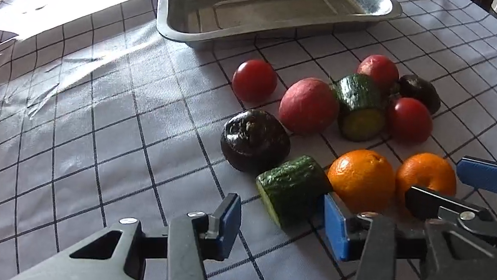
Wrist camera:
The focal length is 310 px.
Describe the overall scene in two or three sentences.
A group of colourful produce, including red, orange, green and dark items, sits on a light cloth with a dark grid pattern. A metal tray lies behind the produce. Dark gripper parts with blue pads reach in from the bottom and right edges.
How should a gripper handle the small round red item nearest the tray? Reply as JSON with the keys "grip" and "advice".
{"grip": "gentle", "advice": "Close slowly around its sides and avoid squeezing, as it may bruise or roll away."}
With the gripper opened to 80 mm, will the red fruit at (307, 105) fit between the fingers? (yes/no)
Yes.
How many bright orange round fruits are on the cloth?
Two
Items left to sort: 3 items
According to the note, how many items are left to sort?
There are 3 items left to sort.
The dark fruit at (254, 138) and the empty steel tray at (279, 31): which is further from the camera?
empty steel tray
